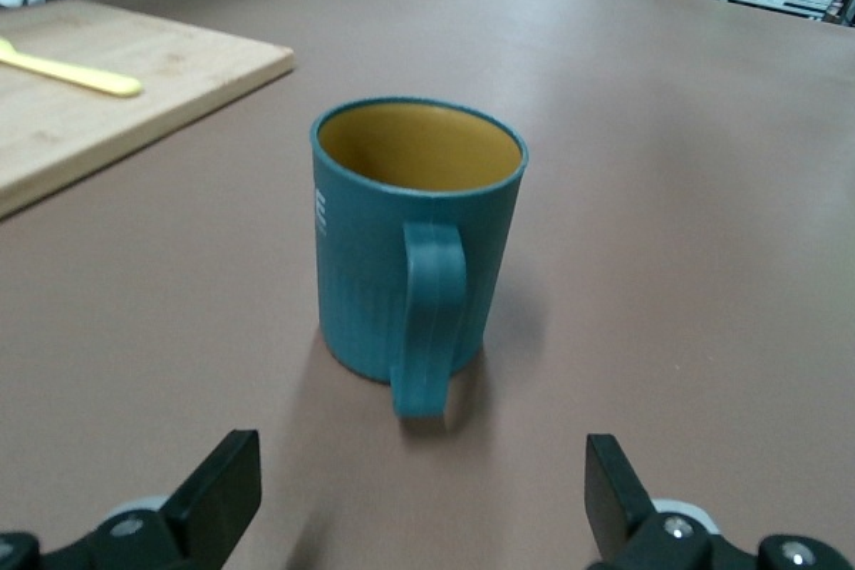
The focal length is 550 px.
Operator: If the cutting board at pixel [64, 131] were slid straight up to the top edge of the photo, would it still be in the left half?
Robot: yes
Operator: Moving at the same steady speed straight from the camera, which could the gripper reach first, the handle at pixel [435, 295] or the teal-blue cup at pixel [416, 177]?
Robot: the handle
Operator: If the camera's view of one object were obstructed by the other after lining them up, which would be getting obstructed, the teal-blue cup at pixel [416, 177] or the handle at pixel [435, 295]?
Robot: the teal-blue cup
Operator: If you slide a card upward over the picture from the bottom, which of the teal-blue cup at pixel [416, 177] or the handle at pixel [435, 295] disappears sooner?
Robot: the handle
